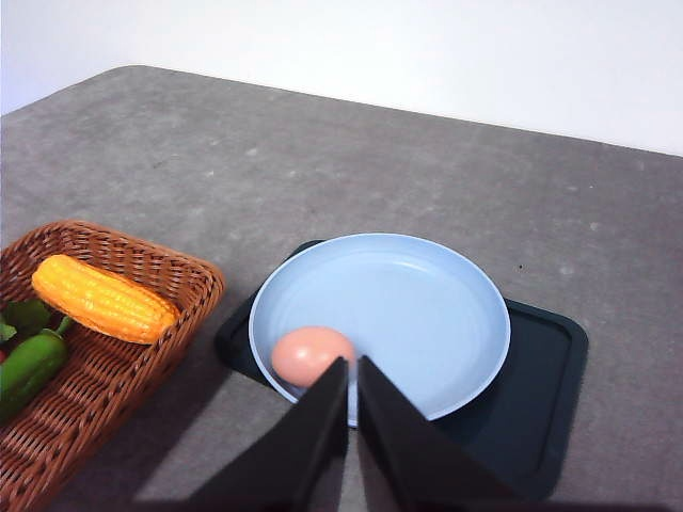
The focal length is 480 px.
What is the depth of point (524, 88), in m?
0.65
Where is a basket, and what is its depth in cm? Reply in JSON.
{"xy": [124, 383], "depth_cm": 30.0}
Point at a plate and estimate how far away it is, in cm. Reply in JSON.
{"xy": [416, 306], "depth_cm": 41.1}
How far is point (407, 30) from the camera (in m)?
0.67
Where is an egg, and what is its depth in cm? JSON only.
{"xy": [304, 352], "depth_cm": 33.3}
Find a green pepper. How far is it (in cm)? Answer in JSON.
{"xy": [38, 356], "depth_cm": 35.0}
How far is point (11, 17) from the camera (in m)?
1.00
